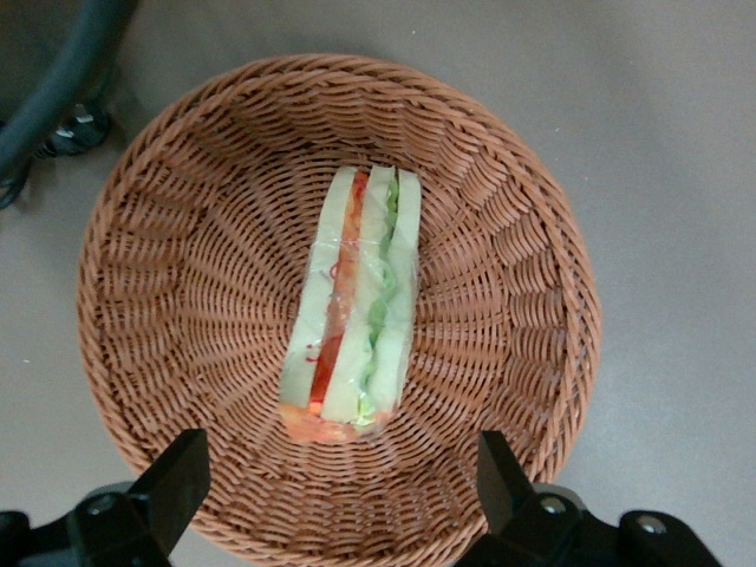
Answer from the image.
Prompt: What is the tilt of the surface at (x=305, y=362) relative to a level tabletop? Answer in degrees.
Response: 35 degrees

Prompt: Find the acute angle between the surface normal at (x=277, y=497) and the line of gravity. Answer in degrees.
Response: 59 degrees

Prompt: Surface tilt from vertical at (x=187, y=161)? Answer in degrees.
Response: 28 degrees

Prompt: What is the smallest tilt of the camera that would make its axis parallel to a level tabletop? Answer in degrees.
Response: 78 degrees

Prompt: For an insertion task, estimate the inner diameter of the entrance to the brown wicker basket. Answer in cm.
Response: 27 centimeters

